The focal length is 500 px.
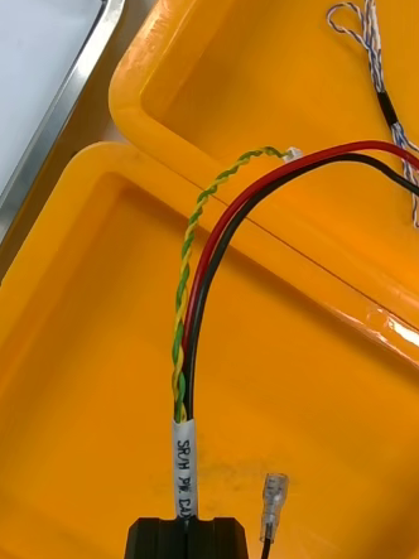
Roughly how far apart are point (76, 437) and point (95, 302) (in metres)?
0.09

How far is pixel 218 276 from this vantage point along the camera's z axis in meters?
0.31

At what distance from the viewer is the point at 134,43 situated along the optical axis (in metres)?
0.23

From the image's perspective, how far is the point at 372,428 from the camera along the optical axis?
13.07 inches

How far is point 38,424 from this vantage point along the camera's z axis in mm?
326

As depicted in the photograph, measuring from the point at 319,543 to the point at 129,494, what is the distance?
0.14m

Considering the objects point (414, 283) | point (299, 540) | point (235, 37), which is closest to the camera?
point (235, 37)

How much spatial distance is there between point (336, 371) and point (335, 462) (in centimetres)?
6.4

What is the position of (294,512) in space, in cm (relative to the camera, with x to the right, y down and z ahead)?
(5.9, 16.1, 34.0)

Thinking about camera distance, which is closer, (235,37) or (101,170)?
(101,170)

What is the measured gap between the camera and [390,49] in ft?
0.97

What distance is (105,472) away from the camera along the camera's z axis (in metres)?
0.33

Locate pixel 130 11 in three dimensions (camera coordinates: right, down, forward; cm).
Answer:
(-4.6, -15.7, 29.3)

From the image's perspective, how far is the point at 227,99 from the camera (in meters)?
0.30

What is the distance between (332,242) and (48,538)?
27.9cm

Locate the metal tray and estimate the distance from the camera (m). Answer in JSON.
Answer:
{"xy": [86, 52], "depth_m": 0.265}

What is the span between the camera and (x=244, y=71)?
297mm

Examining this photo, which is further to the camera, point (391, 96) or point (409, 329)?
point (391, 96)
